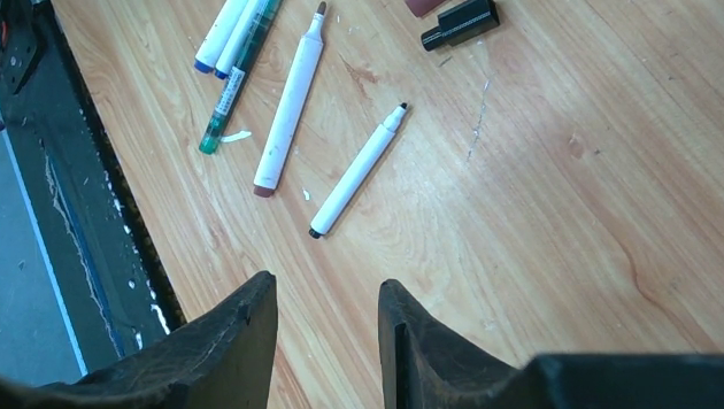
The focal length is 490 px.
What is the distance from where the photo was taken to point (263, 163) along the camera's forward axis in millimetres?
281

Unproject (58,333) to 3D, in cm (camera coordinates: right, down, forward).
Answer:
(-27.6, 11.7, 43.1)

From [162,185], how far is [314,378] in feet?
0.59

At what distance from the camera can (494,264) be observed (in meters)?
0.22

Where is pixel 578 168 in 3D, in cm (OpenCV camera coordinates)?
(8.7, -1.4, 20.3)

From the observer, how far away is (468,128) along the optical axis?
228 mm

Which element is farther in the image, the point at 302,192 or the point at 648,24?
the point at 302,192

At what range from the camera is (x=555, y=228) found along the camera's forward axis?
0.679ft

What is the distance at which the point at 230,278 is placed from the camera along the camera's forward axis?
1.023 ft

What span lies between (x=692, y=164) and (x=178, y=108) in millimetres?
300

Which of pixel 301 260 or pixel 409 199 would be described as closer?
pixel 409 199

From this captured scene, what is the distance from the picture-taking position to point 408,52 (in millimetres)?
246

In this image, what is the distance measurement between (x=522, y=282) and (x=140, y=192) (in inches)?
11.16

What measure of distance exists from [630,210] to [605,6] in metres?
0.08

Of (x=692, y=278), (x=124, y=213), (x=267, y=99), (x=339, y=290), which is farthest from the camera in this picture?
(x=124, y=213)

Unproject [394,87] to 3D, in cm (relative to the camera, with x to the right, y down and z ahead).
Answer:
(1.6, -5.8, 24.9)

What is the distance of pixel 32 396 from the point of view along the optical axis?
39 millimetres

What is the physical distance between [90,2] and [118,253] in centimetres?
21.1

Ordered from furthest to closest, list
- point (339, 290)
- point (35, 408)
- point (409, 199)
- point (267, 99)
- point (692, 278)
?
point (267, 99) → point (339, 290) → point (409, 199) → point (692, 278) → point (35, 408)

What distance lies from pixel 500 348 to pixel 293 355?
123mm

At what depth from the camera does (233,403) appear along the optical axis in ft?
0.31

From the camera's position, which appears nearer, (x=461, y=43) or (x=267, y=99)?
(x=461, y=43)

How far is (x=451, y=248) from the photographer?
0.760ft
